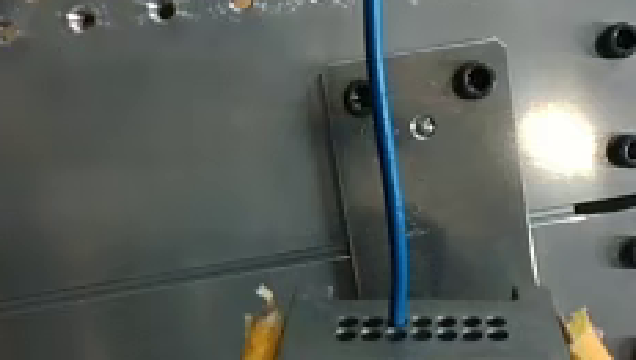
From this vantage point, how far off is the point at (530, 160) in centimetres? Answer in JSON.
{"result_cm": 23}
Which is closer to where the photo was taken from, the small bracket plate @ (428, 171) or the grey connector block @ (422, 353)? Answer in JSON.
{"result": "grey connector block"}
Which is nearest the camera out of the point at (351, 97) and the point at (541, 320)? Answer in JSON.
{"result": "point at (541, 320)"}
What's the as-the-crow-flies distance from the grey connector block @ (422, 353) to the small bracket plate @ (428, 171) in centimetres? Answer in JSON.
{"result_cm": 11}
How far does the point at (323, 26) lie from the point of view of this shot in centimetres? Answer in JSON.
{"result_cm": 22}
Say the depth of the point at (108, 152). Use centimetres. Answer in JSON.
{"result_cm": 22}
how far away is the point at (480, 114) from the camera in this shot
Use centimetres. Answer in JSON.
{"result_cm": 22}
